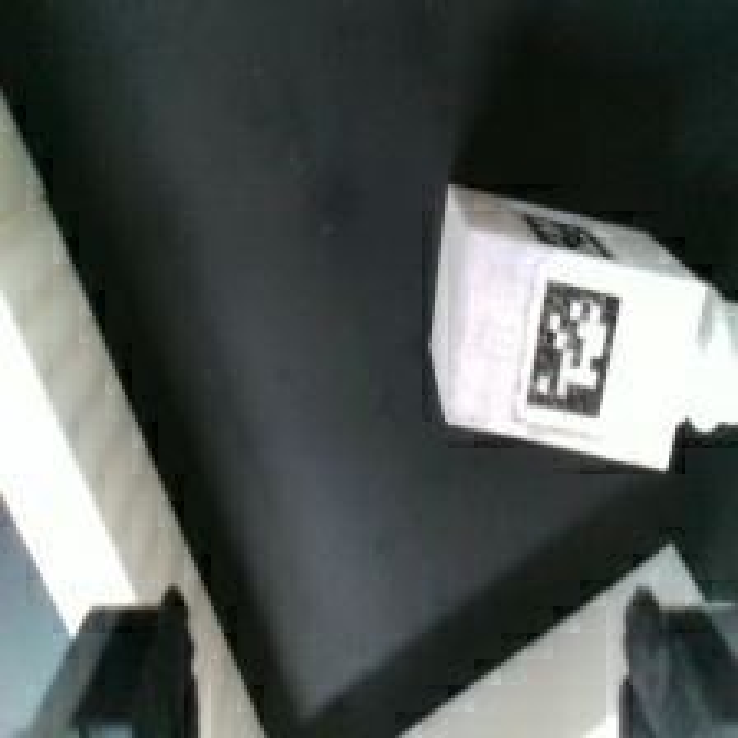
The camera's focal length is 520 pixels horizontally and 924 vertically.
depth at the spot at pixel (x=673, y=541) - 186 mm.
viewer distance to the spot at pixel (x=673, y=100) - 153 mm.
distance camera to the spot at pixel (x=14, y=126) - 142 mm.
